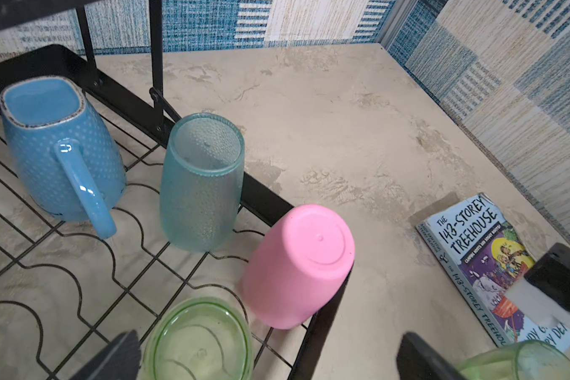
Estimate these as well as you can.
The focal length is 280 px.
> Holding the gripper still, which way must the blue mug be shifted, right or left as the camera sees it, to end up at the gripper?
right
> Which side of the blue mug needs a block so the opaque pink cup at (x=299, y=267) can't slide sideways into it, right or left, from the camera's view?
right
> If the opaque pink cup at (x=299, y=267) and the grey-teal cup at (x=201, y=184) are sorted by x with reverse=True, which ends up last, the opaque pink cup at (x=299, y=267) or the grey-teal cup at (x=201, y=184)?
the grey-teal cup
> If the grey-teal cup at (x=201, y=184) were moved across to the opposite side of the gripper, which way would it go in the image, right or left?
right
